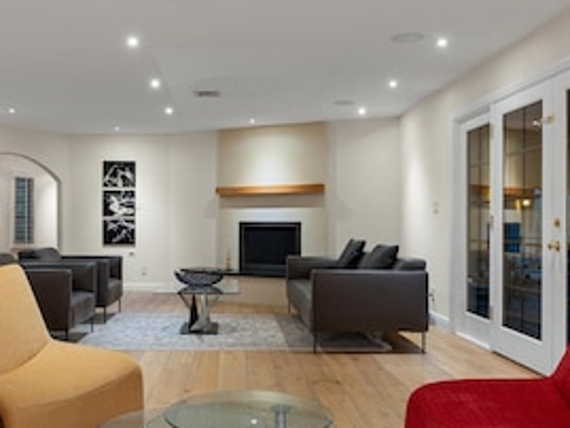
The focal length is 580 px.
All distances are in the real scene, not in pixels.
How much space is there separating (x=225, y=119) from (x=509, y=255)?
4189 mm

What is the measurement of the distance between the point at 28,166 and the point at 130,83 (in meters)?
5.07

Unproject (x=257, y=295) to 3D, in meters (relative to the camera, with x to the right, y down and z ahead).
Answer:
(-0.39, 1.06, 7.55)

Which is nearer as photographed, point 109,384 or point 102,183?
point 109,384

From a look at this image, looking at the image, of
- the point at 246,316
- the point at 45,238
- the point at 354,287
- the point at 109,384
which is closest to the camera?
the point at 109,384

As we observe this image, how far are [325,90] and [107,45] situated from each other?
2373 millimetres

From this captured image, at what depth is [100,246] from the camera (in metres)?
8.75

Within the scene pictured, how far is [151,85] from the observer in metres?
5.69

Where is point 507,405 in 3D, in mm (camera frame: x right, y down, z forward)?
(781, 682, 2143)

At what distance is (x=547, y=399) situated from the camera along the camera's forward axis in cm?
225

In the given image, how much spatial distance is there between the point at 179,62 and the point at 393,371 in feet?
9.83

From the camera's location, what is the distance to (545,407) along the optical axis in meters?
2.18

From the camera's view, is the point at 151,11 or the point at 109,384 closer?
the point at 109,384

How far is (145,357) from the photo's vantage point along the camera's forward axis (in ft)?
14.6

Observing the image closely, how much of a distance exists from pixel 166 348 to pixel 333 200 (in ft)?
11.9

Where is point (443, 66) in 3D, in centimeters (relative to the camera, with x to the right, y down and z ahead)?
(135, -128, 518)

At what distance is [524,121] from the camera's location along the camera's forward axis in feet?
14.8

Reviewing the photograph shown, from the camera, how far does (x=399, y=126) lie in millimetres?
7455

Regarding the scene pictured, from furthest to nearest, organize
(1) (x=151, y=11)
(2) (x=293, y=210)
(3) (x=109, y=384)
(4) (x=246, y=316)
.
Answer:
(2) (x=293, y=210), (4) (x=246, y=316), (1) (x=151, y=11), (3) (x=109, y=384)

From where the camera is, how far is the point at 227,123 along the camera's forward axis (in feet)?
26.2

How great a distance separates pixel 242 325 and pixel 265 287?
5.12 feet

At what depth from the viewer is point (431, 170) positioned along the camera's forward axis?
6.26m

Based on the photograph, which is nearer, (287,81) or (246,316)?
(287,81)
